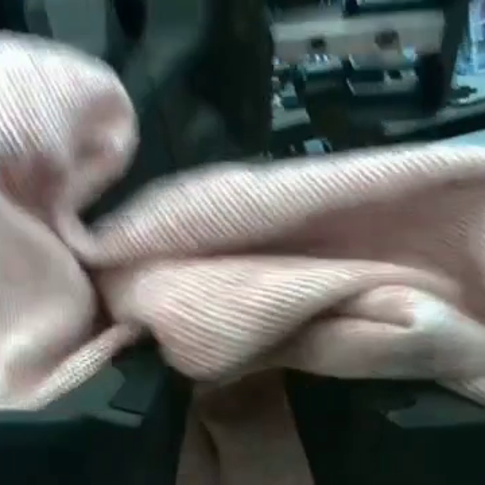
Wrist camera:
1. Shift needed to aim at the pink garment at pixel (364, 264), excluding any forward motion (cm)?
1.7 centimetres to the right and 2.8 centimetres up to line up with the pink garment.
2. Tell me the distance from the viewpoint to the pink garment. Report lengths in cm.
It's roughly 7.1 centimetres from the lens.
